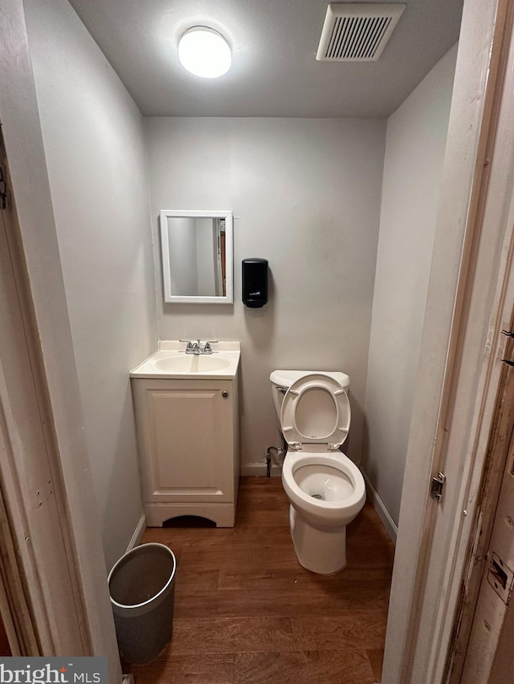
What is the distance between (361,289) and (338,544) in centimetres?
143

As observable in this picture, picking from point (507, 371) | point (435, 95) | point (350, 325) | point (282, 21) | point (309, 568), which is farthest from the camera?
point (350, 325)

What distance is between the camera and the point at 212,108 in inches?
59.0

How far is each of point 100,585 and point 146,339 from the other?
115 cm

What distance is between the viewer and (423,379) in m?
0.66

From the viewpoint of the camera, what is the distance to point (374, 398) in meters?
1.80

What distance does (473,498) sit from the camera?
0.50 meters

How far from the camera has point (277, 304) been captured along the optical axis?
5.98 feet

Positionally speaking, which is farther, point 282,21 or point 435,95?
point 435,95

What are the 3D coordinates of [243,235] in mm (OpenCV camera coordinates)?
(-85, -676, 1733)

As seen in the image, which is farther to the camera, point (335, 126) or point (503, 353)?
point (335, 126)

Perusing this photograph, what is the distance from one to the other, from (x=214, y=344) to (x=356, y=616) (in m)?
1.52

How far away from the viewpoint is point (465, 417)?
0.53 metres

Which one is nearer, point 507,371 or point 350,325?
point 507,371

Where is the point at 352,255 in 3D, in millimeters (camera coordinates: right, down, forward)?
(615, -563, 1758)

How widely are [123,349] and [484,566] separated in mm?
1427

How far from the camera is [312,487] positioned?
5.07ft

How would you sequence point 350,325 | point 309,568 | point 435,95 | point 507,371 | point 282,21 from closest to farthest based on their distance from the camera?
point 507,371 < point 282,21 < point 435,95 < point 309,568 < point 350,325

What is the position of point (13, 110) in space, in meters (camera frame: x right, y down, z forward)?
(-0.43, -0.41, 0.49)

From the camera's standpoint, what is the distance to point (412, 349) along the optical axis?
1352mm

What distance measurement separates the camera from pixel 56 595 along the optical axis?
0.64 metres

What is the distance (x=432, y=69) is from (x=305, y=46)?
22.8 inches

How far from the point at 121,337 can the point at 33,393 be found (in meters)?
0.82
